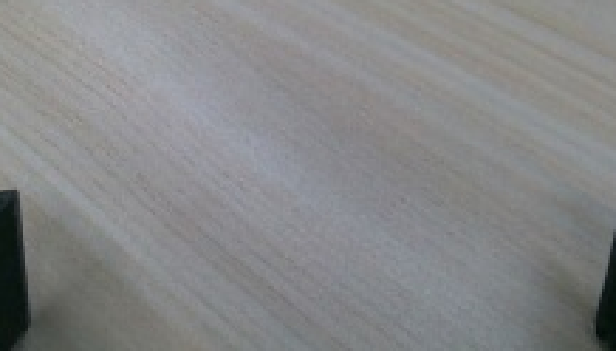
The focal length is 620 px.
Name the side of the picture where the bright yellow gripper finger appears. There is no bright yellow finger; the gripper parts at both the left and right edges are black.
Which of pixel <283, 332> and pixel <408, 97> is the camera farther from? pixel <408, 97>
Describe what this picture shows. A bare, pale surface that looks like wood fills the view, with a dark gripper finger partly visible at each of the lower left and right edges.
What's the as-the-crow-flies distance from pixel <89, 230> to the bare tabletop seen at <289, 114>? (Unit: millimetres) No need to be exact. 42 mm
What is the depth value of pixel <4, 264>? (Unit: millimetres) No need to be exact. 71 mm
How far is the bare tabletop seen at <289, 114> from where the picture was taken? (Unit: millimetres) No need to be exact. 116 mm
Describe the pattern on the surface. It has streaky, grain-like lines running diagonally from the upper left to the lower right.
